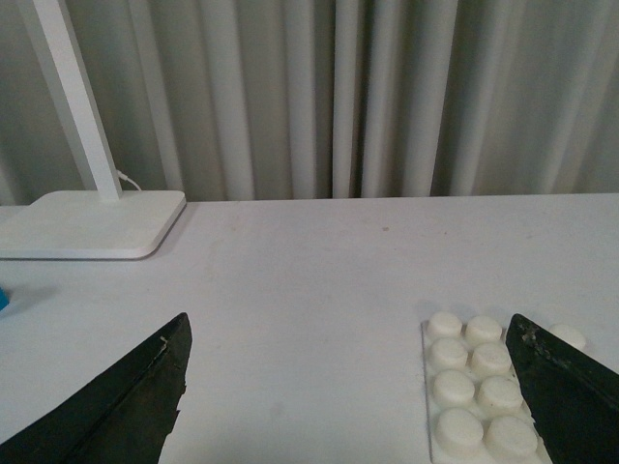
range pixel [200, 124] to pixel [98, 102] (millimetres) ... 148
real distance pixel [533, 80] to pixel [325, 148] (millimetres) ... 310
point-to-point distance pixel [16, 354]–pixel [190, 300] (millimetres) ... 146
pixel [98, 102] depth from viewpoint (millimetres) ... 553
estimated depth of pixel [533, 80] (millimetres) ... 543
sensor-to-pixel [16, 354] distance (millimetres) ... 321
pixel [325, 148] z-depth (millimetres) ... 588
